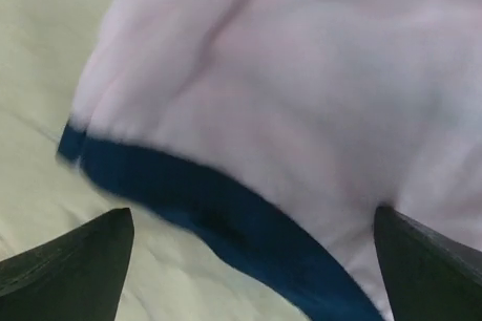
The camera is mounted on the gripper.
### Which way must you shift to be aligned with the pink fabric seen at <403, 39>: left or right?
right

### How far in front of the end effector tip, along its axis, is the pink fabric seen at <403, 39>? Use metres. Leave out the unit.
0.017

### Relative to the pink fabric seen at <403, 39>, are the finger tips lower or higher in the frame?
lower

